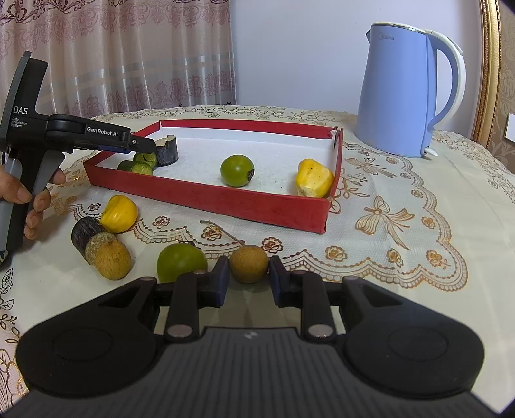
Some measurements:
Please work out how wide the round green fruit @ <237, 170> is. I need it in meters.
about 0.035 meters
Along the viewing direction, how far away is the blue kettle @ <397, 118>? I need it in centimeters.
about 32.3 centimeters
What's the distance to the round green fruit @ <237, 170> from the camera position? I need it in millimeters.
about 245 millimeters
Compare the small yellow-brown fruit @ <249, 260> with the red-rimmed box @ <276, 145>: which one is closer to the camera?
the small yellow-brown fruit
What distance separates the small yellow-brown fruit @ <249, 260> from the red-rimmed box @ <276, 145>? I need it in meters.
about 0.247 meters
